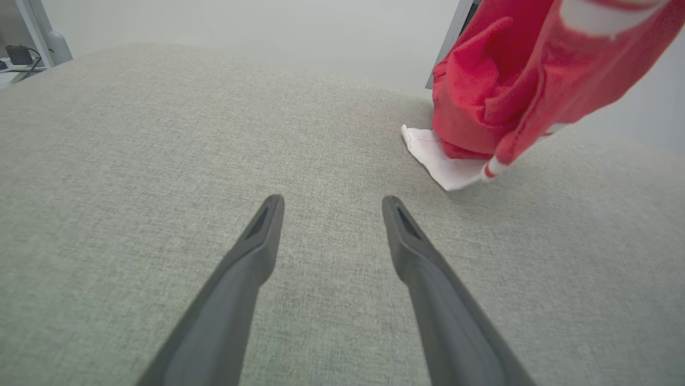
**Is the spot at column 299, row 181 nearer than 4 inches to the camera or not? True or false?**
false

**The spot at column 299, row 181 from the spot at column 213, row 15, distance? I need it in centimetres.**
Estimated: 62.5 centimetres.

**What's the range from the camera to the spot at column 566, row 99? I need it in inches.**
It's about 4.3 inches away.

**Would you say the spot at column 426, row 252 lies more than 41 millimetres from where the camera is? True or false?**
true

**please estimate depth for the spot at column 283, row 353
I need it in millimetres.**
Its depth is about 114 millimetres.

